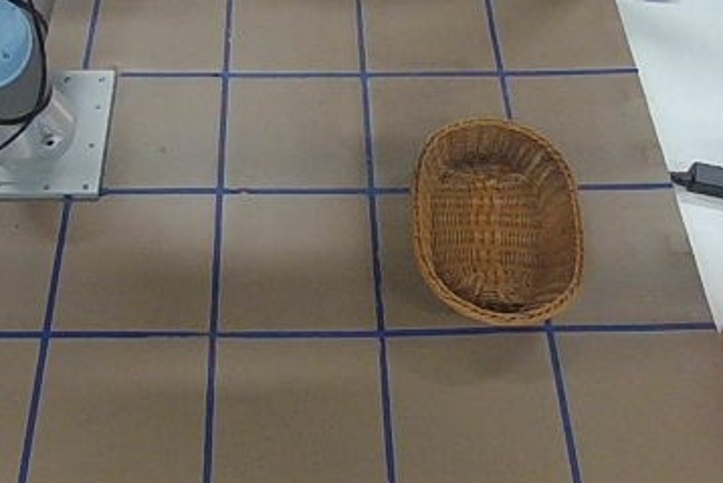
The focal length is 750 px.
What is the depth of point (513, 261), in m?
1.098
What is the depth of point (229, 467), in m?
0.973
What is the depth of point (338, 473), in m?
0.968
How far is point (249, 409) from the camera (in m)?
1.011
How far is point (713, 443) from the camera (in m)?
0.980
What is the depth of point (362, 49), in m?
1.329
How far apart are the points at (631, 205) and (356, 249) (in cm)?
43.8
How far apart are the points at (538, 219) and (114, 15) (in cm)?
83.2
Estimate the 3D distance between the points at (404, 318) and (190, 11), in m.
0.708
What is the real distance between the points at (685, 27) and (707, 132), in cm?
25.2
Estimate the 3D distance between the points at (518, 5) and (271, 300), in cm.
74.7
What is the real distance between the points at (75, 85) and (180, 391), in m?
0.574
